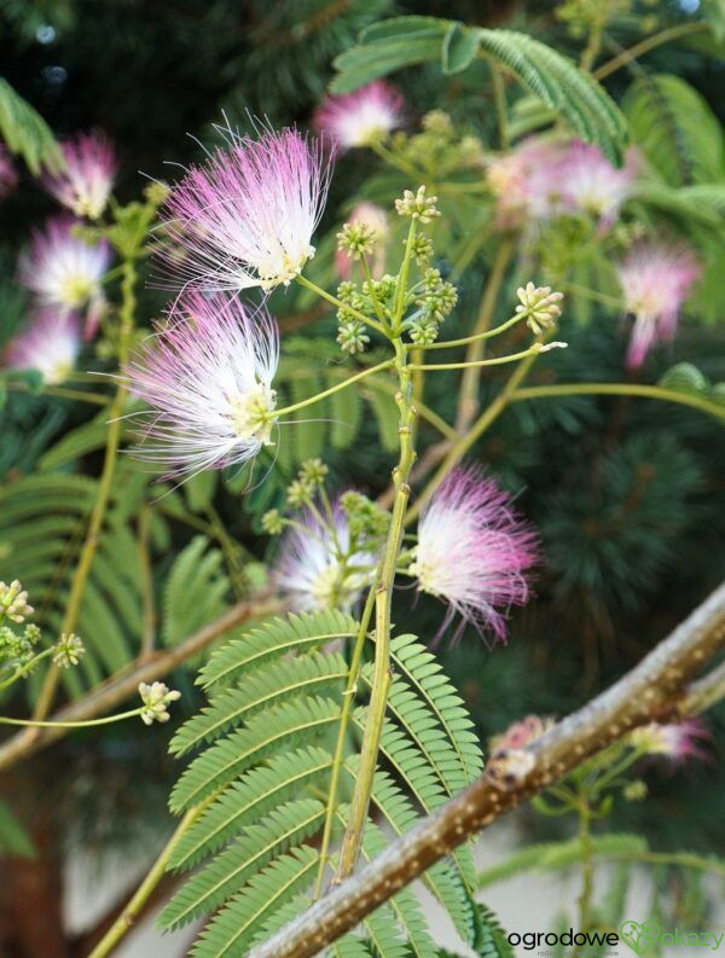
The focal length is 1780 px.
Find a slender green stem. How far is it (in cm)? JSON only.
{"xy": [384, 617], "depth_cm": 40.0}
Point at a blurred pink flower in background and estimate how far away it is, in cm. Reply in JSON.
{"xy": [474, 551], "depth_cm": 48.8}
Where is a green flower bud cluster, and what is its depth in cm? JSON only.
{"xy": [438, 146], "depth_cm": 70.9}
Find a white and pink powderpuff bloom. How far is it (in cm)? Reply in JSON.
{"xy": [207, 384], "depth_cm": 43.1}
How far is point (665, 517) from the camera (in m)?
0.97
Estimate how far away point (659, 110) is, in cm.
76.7
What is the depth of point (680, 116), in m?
0.76
